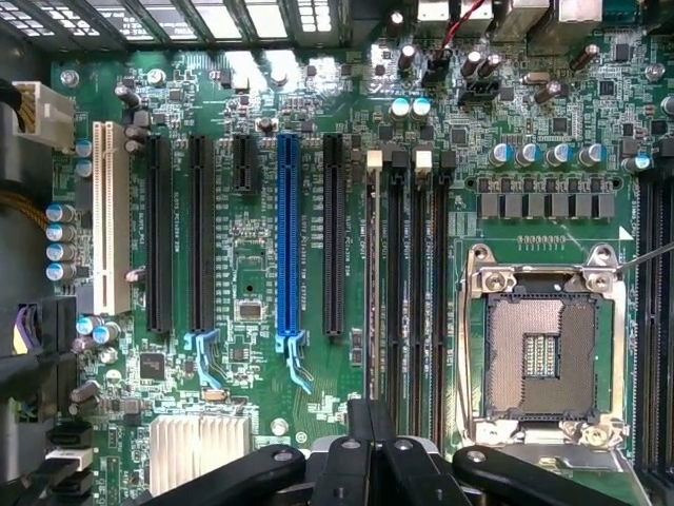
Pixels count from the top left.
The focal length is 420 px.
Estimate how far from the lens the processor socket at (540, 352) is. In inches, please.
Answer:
7.5 inches
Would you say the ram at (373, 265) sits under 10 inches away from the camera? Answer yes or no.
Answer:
yes
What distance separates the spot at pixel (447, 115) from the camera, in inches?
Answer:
7.5 inches
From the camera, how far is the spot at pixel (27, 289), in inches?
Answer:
7.4 inches
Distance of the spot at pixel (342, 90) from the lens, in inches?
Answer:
7.6 inches
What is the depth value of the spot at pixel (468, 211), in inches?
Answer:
7.5 inches
